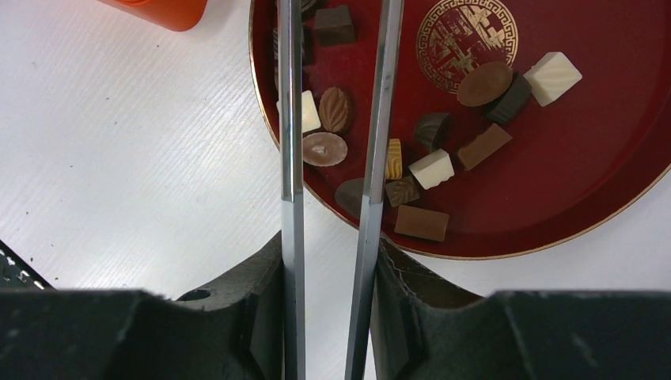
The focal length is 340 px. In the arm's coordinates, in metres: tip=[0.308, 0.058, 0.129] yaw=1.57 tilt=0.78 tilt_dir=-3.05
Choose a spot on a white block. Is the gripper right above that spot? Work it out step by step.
White block: at (553, 75)
Going straight down, the gripper lands at: (344, 199)
Gap right in the picture: about 0.138 m
Gap up in the picture: about 0.084 m
Picture right, in the arm's axes = (cos(yaw), sin(yaw)) = (cos(1.57), sin(1.57)) = (0.001, 1.000)
Picture up, in the arm's axes = (-sin(yaw), cos(yaw)) = (-1.000, 0.001)
Move = gap right * picture right + gap up * picture up = 0.138 * (0.001, 1.000) + 0.084 * (-1.000, 0.001) = (-0.084, 0.138) m
New position = tip + move = (0.308, 0.058) + (-0.084, 0.138) = (0.224, 0.196) m
Distance to move = sqrt((-0.084)^2 + 0.138^2) = 0.162 m
Lined up (within 0.02 m)? 0.162 >= 0.02, so no
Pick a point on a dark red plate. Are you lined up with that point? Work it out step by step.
Dark red plate: at (583, 158)
Going straight down, the gripper lands at: (344, 199)
Gap right in the picture: about 0.171 m
Gap up in the picture: about 0.029 m
Picture right, in the arm's axes = (cos(yaw), sin(yaw)) = (cos(1.57), sin(1.57)) = (0.001, 1.000)
Picture up, in the arm's axes = (-sin(yaw), cos(yaw)) = (-1.000, 0.001)
Move = gap right * picture right + gap up * picture up = 0.171 * (0.001, 1.000) + 0.029 * (-1.000, 0.001) = (-0.029, 0.171) m
New position = tip + move = (0.308, 0.058) + (-0.029, 0.171) = (0.279, 0.229) m
Distance to move = sqrt((-0.029)^2 + 0.171^2) = 0.173 m
Lined up (within 0.02 m)? 0.173 >= 0.02, so no
